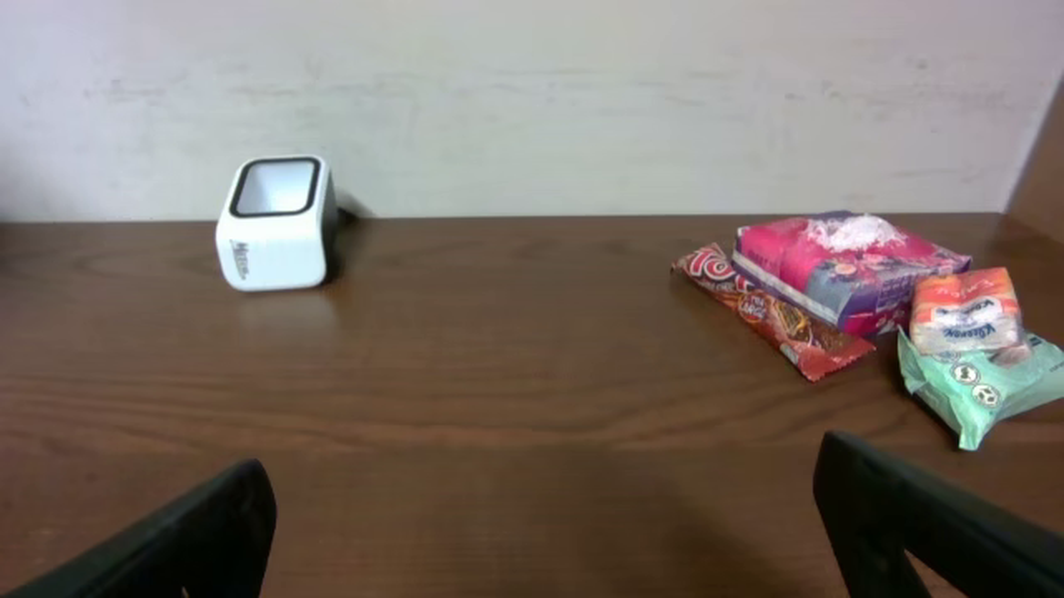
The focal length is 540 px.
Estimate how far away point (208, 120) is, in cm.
55.8
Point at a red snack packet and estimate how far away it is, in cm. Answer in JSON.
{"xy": [822, 349], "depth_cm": 37.2}
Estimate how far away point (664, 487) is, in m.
0.29
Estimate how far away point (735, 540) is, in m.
0.27
